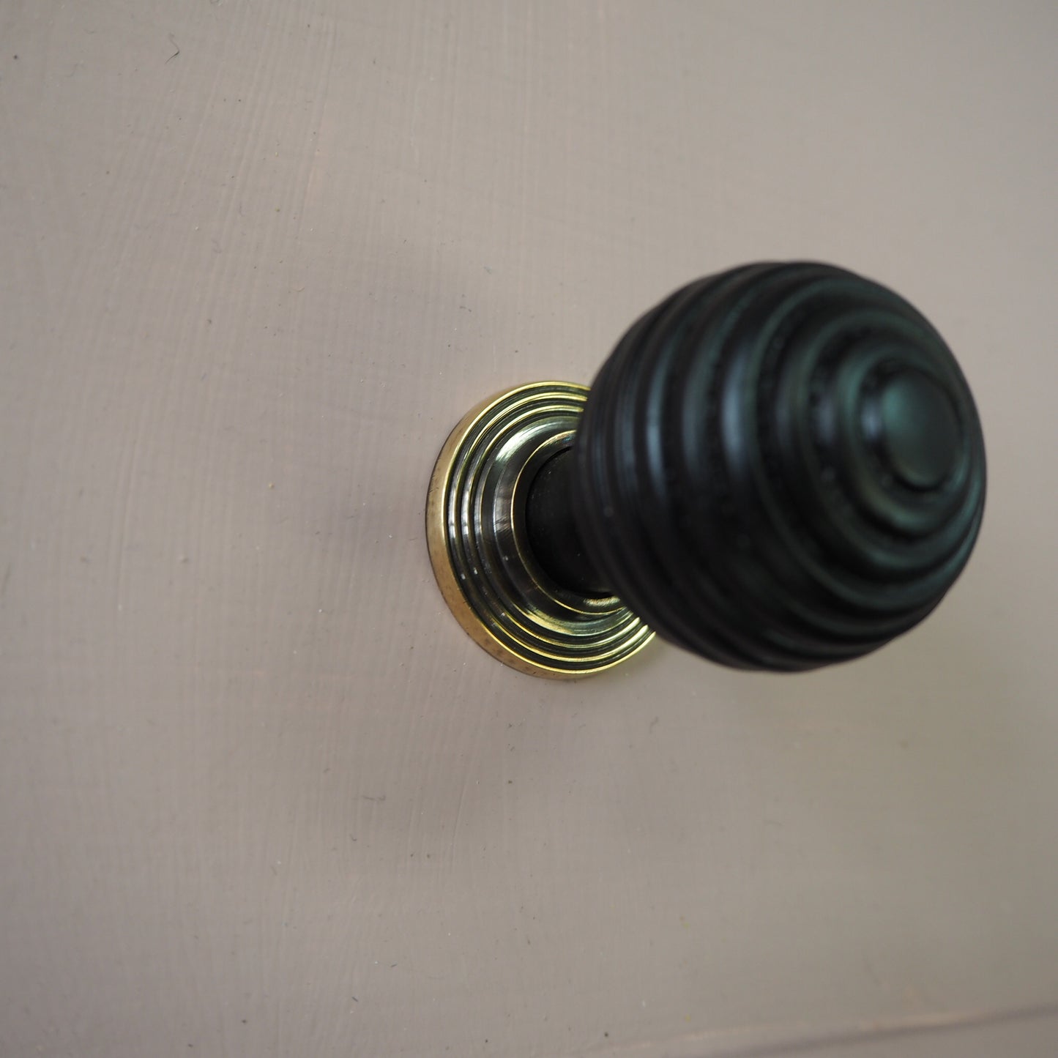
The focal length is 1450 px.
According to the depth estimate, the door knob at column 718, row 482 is 0.202 m from the camera.
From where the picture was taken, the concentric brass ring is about 0.288 m away.
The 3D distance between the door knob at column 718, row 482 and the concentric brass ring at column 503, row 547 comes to 0.092 m.
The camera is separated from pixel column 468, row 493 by 0.291 m.
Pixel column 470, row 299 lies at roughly 0.305 m from the camera.
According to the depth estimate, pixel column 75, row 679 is 0.266 m from the camera.
